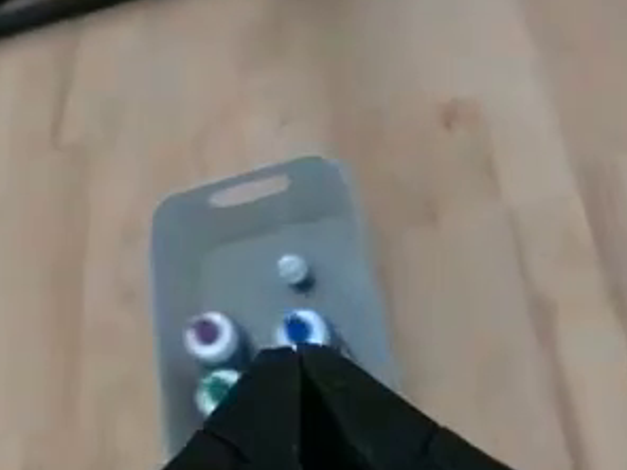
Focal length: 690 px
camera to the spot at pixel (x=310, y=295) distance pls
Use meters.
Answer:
0.50 metres.
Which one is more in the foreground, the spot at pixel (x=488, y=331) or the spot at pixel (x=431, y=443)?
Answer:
The spot at pixel (x=431, y=443).
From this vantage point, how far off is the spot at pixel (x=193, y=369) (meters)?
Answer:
0.43 metres.
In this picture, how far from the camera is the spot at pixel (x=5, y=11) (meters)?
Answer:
0.71 metres.
